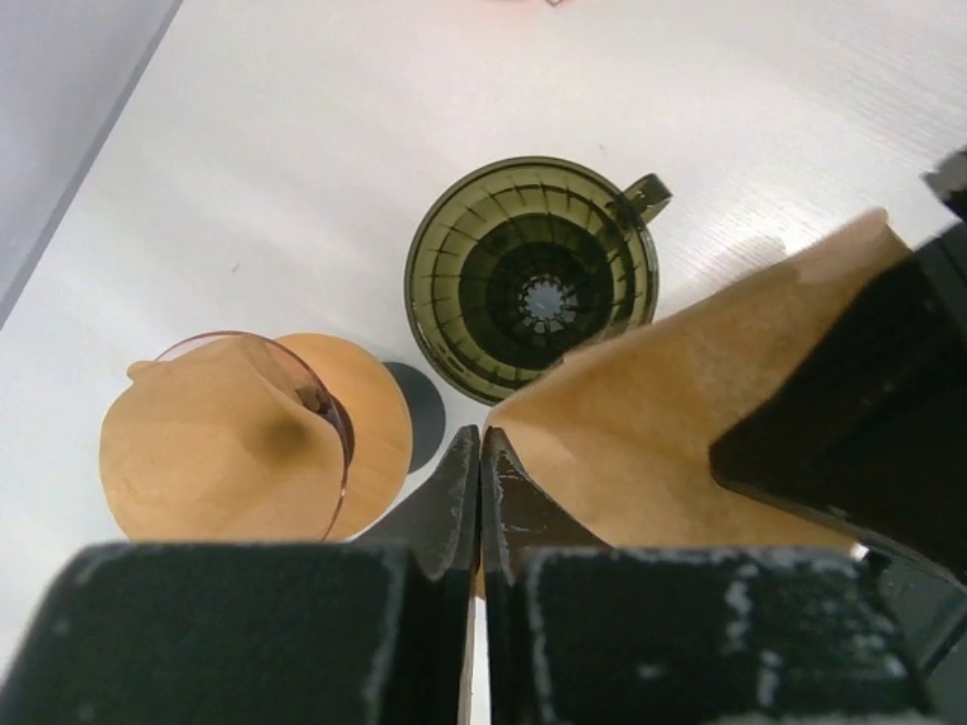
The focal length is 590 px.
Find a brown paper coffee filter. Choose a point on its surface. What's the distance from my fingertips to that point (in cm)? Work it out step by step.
Where the fingertips would meet: pixel (481, 437), depth: about 14.9 cm
Brown paper coffee filter: pixel (216, 453), depth: about 30.9 cm
Forward = object depth - fingertip depth = 30.9 - 14.9 = 16.0 cm
Right of the fingertips: about -14.1 cm
Down from the fingertips: about 2.8 cm
Total distance = sqrt(forward^2 + right^2 + down^2) = sqrt(16.0^2 + (-14.1)^2 + 2.8^2) = 21.5 cm
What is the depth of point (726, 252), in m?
0.425
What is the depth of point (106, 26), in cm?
48.3
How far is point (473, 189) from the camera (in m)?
0.254
